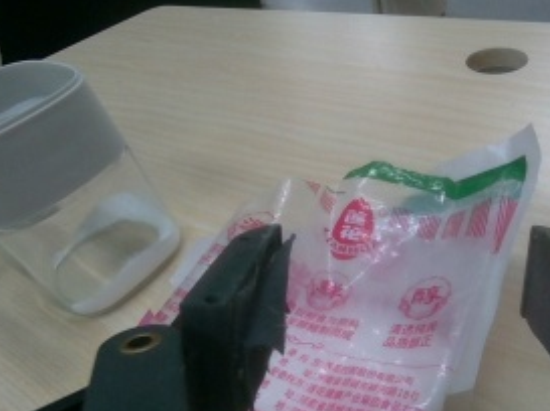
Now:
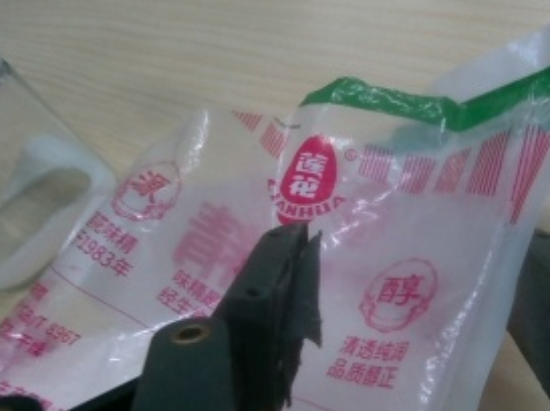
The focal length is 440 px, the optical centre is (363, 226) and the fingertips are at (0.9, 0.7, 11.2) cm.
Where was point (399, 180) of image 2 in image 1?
[418, 230]
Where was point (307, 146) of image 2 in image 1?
[351, 205]
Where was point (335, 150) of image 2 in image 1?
[372, 208]
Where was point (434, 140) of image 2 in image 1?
[439, 204]
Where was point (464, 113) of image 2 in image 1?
[458, 188]
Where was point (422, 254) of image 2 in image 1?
[438, 273]
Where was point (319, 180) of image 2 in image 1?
[361, 228]
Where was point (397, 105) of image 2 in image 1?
[413, 181]
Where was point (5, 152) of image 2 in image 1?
[83, 206]
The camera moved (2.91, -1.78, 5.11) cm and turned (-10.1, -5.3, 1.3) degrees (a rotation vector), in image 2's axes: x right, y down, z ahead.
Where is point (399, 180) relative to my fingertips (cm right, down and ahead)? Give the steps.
Match in image 1: (418, 230)
Lens distortion: small
With the camera's turn undone = (418, 230) rotated by (10.1, 5.3, -1.3) degrees = (460, 149)
Parallax in x = 460 - 399 = 61 px
Pixels from centre = 460 - 363 = 97 px
Depth = (focal length * move right - pixels from centre * move ahead) / parallax = (440 * 2.91 - 97 * 5.11) / 61 = (1280.4 - 495.67) / 61 = 784.73 / 61 = 12.9 cm
Right of the camera = (x - centre x) * depth / focal length = (399 - 363) * 12.9 / 440 = 1.1 cm
Down from the camera = (y - centre y) * depth / focal length = (180 - 226) * 12.9 / 440 = -1.3 cm
From the fingertips = (right, down, depth) - fingertips = (1.1, -1.3, 12.9) - (0.9, 0.7, 11.2) = (0.2, -2.0, 1.7) cm
Between the fingers? no
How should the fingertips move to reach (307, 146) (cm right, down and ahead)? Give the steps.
Match in image 1: (351, 205)
Lens distortion: small
With the camera's turn undone = (351, 205) rotated by (10.1, 5.3, -1.3) degrees = (391, 125)
Parallax in x = 391 - 307 = 84 px
Pixels from centre = 391 - 363 = 28 px
Depth = (focal length * move right - pixels from centre * move ahead) / parallax = (440 * 2.91 - 28 * 5.11) / 84 = (1280.4 - 143.08) / 84 = 1137.32 / 84 = 13.5 cm
Right of the camera = (x - centre x) * depth / focal length = (307 - 363) * 13.5 / 440 = -1.7 cm
Down from the camera = (y - centre y) * depth / focal length = (146 - 226) * 13.5 / 440 = -2.5 cm
From the fingertips = (right, down, depth) - fingertips = (-1.7, -2.5, 13.5) - (0.9, 0.7, 11.2) = (-2.6, -3.2, 2.3) cm
Between the fingers? no
